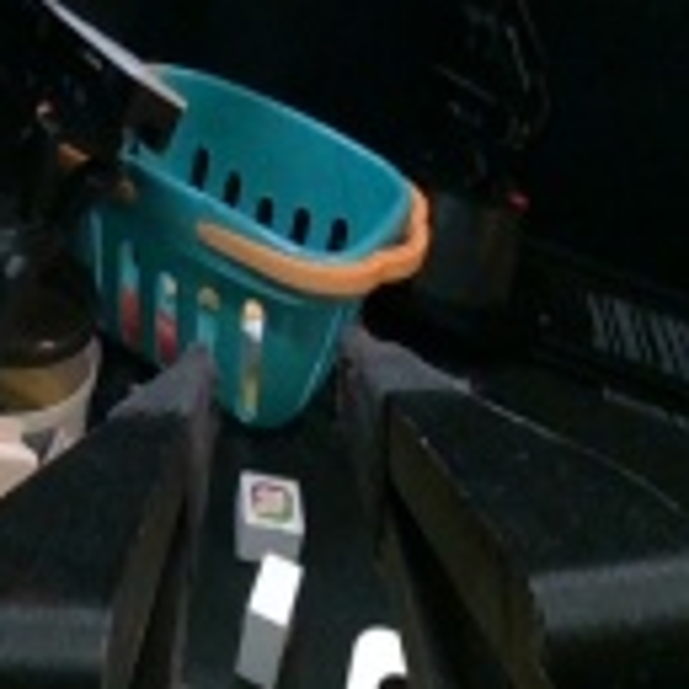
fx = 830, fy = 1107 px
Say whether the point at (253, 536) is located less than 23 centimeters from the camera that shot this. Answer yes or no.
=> no
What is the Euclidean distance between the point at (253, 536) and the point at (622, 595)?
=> Estimated: 462 millimeters.
